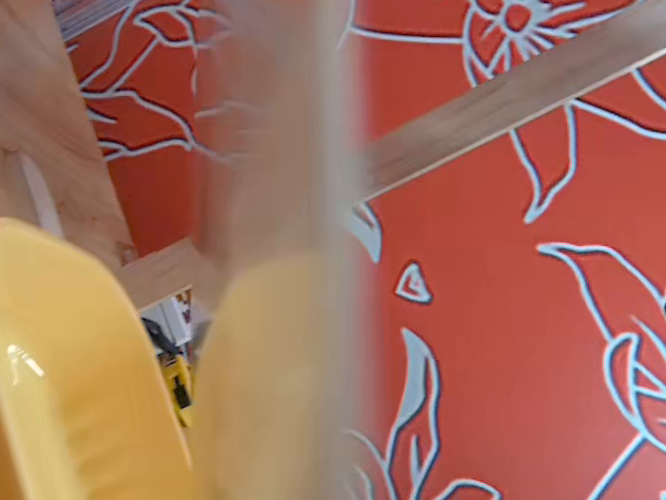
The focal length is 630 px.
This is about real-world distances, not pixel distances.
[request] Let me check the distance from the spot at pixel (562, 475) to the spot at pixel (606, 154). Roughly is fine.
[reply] Roughly 303 mm in a straight line.
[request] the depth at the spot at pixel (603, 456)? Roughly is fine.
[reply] It's about 675 mm away.
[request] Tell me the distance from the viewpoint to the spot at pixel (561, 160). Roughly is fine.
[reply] That's 721 mm.
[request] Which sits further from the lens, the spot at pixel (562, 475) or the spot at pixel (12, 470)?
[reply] That's the spot at pixel (562, 475).
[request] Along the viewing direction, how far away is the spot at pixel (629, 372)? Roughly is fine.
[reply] Estimated at 687 mm.
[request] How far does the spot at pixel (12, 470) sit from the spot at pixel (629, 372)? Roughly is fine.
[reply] Just about 644 mm.
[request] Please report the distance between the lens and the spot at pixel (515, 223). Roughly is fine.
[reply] It's 712 mm away.
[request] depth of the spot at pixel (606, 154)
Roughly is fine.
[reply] That's 721 mm.
